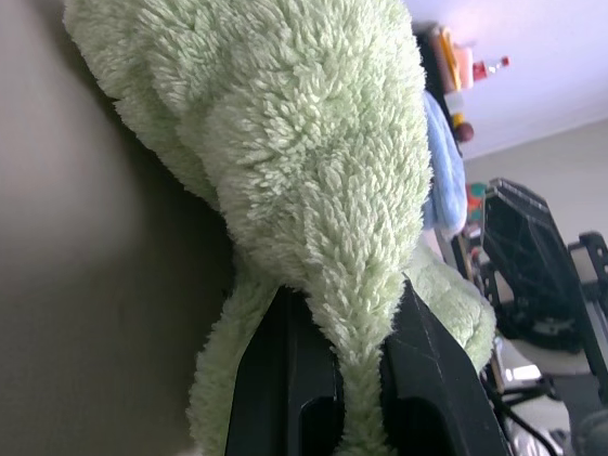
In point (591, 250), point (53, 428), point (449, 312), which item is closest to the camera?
point (53, 428)

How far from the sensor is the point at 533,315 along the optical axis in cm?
20.7

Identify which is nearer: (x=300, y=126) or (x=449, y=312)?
(x=300, y=126)

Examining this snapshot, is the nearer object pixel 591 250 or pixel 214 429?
pixel 214 429

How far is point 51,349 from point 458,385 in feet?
0.205

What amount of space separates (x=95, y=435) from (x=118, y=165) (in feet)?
0.169

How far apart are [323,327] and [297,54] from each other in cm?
4.4

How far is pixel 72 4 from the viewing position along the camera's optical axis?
0.077 meters

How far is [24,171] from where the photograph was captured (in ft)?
0.226

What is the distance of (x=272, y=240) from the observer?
70 mm

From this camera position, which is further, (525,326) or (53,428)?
(525,326)

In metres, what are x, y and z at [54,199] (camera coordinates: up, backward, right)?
(0.005, -0.073, -0.043)

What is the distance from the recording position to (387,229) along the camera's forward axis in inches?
2.60

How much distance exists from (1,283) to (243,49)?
0.052 meters

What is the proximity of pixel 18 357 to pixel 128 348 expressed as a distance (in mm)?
20

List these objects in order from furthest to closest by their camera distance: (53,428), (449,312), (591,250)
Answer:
(591,250)
(449,312)
(53,428)

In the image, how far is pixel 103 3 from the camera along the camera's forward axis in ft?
0.245

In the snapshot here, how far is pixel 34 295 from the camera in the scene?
66 millimetres

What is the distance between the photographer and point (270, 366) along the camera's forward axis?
6.1cm

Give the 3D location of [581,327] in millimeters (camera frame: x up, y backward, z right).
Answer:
(-46, -196, 128)

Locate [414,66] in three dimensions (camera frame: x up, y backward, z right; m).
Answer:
(0.030, -0.079, 0.020)

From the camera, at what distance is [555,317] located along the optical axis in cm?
20.2

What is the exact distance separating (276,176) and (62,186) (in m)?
0.039
